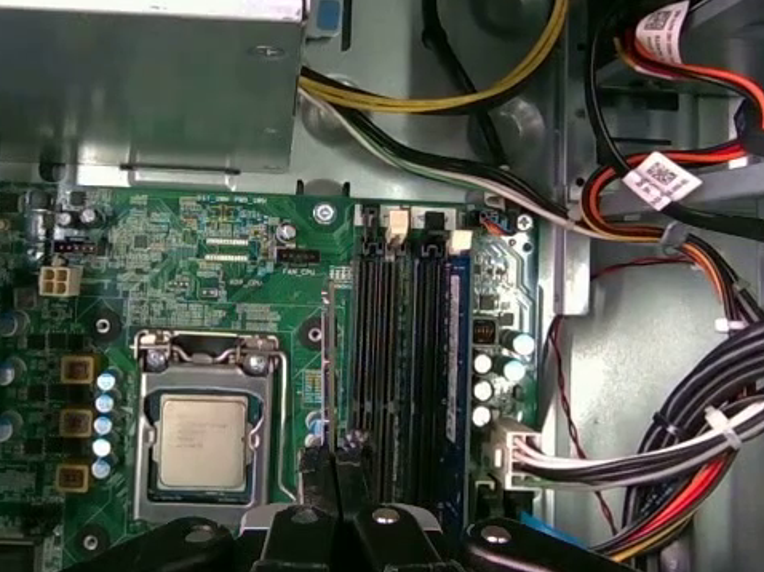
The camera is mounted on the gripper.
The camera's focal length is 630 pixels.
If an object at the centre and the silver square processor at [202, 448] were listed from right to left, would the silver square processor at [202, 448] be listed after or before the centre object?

after

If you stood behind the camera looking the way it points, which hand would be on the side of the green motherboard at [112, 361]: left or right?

left

